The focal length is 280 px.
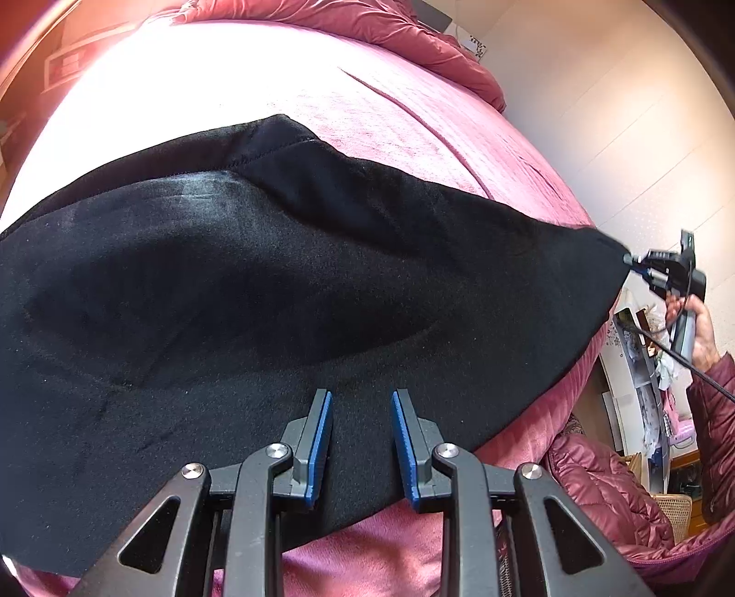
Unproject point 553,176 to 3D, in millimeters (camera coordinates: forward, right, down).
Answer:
(778, 724, -546)

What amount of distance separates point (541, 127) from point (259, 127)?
7.144ft

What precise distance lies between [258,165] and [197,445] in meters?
0.149

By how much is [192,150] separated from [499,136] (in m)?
0.779

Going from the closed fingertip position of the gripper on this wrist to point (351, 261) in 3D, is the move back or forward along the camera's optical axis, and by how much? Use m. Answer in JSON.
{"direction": "forward", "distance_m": 0.022}

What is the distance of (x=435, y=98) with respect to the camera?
1.582 feet

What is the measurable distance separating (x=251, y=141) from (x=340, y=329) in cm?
13.0

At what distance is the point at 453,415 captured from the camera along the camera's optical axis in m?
0.141

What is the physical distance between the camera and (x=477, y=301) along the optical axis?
0.190m

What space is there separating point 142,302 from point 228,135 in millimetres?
116

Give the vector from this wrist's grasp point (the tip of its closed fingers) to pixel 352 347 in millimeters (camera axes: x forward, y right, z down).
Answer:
(13, -4, -21)

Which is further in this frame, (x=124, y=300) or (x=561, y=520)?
(x=124, y=300)

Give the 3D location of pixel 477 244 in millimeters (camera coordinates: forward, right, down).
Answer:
(211, 94, -62)

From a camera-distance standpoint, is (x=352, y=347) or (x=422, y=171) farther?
(x=422, y=171)

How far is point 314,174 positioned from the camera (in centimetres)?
14.6

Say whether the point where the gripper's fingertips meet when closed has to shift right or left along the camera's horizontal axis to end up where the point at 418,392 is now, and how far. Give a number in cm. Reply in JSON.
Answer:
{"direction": "right", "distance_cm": 3.0}

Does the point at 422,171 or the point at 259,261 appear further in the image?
the point at 422,171

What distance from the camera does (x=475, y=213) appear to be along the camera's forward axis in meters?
0.220

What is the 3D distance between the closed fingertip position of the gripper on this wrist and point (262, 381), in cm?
4.7

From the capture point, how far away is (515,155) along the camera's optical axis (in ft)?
1.834

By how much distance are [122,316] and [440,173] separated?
12.25 inches

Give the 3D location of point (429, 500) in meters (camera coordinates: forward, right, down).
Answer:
(0.063, 0.018, 0.048)

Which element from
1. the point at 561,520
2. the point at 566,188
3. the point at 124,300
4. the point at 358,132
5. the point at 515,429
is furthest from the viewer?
the point at 566,188

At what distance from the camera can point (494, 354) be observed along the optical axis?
17.4 centimetres

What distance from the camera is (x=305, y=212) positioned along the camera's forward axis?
0.495ft

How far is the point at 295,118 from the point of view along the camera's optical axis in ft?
0.697

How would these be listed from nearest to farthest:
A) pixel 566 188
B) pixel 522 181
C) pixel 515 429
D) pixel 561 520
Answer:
pixel 561 520, pixel 515 429, pixel 522 181, pixel 566 188
